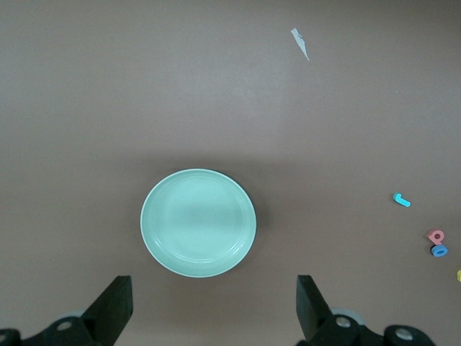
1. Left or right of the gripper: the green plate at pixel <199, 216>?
Should be left.
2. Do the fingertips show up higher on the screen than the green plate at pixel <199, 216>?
No.
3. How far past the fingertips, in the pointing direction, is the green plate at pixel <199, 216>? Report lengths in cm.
Estimated 33.2 cm.
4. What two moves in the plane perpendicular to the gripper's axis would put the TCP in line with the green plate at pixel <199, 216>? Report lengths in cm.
Shift 5.0 cm to the left and 3.9 cm down.
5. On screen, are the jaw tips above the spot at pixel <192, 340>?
Yes.
